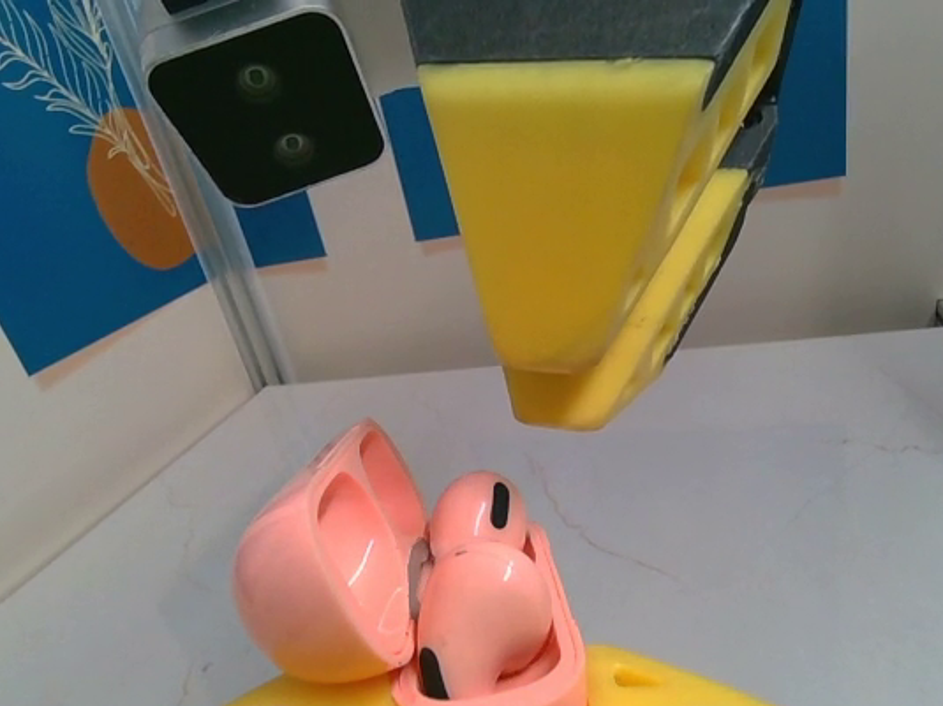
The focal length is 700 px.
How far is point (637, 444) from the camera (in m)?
0.52
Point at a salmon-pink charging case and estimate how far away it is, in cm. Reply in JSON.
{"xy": [323, 594], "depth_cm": 6.5}
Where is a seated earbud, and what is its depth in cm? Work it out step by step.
Position in the image: (483, 625)
Opposite edges: (418, 620), (550, 620)
Span in the image = 550 - 418 = 132 px
True span ≈ 1.4 cm
Distance from the camera = focal length · true span / span in the image = 700 · 1.4 / 132 = 7.4 cm
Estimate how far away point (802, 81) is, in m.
0.58
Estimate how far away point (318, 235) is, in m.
0.77
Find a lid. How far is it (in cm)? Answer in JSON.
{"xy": [323, 558], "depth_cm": 6.5}
